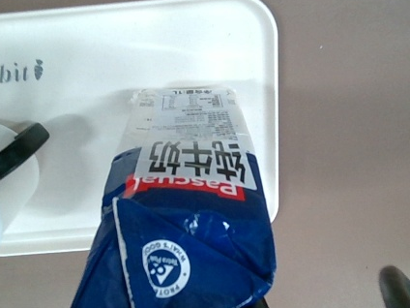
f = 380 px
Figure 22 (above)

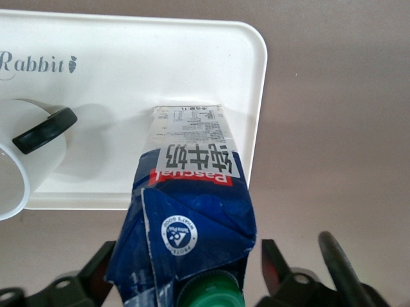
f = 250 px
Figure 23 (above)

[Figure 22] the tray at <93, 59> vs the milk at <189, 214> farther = tray
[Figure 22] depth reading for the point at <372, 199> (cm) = 36.3
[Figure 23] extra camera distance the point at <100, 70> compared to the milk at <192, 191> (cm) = 12.4
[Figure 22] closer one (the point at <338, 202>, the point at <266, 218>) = point at <266, 218>
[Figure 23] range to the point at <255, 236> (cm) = 11.7
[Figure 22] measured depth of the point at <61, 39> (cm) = 29.5
